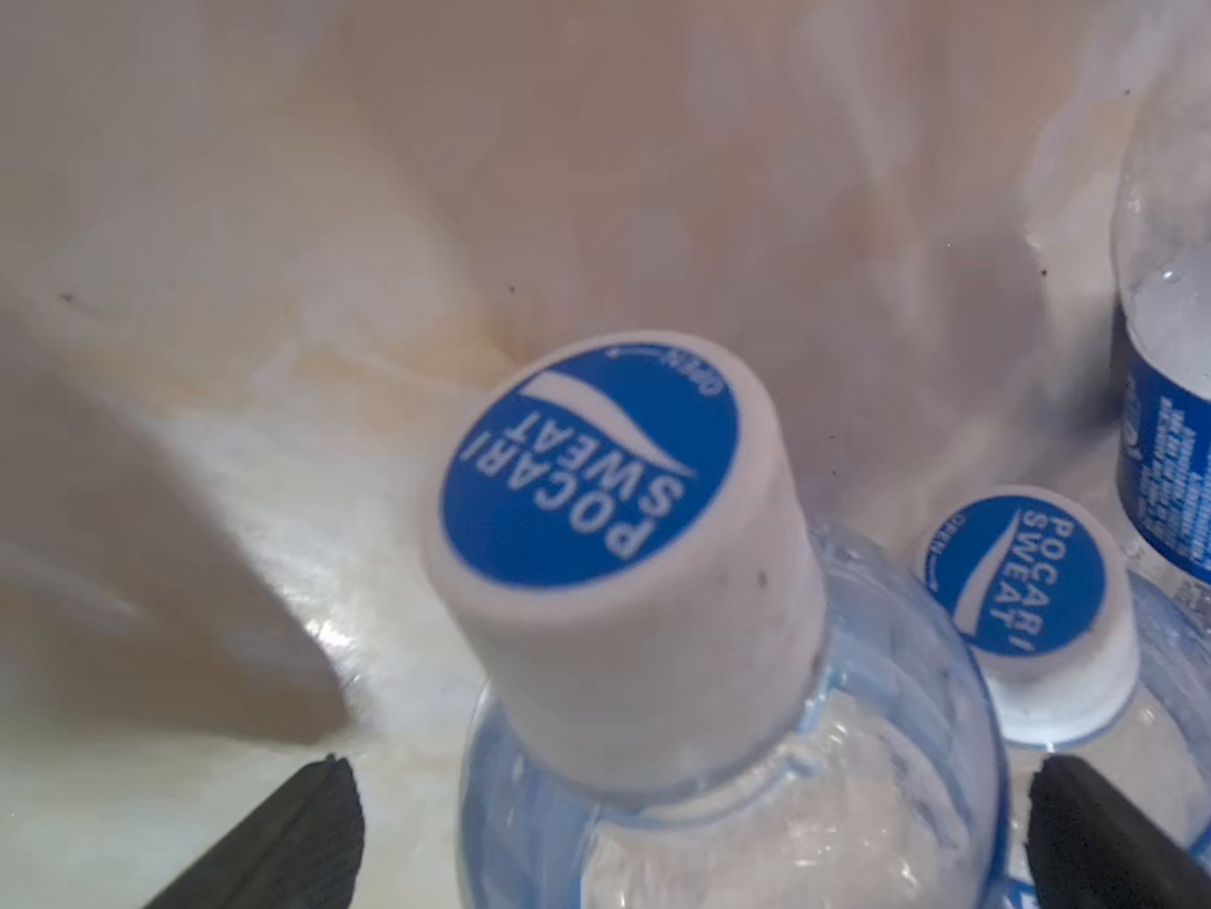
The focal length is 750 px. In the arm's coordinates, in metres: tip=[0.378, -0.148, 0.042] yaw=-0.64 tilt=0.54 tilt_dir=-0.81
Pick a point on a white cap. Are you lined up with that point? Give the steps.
White cap: pixel (619, 559)
Spot straight below the gripper: (578, 633)
Error right in the image: about -0.012 m, after correcting for the viewing angle (in raw pixels, the point is right of the landing spot)
Error up in the image: about 0.057 m
Image right, in the arm's axes = (cos(yaw), sin(yaw)) = (cos(-0.64), sin(-0.64)) = (0.802, -0.597)
Image up, in the arm's axes = (-sin(yaw), cos(yaw)) = (0.597, 0.802)
Move = error right * image right + error up * image up = -0.012 * (0.802, -0.597) + 0.057 * (0.597, 0.802) = (0.024, 0.053) m
Goal = tip + move = (0.378, -0.148) + (0.024, 0.053) = (0.402, -0.095) m
Length of the move = sqrt(0.024^2 + 0.053^2) = 0.058 m
Lined up (within 0.02 m)? 0.058 >= 0.02, so no
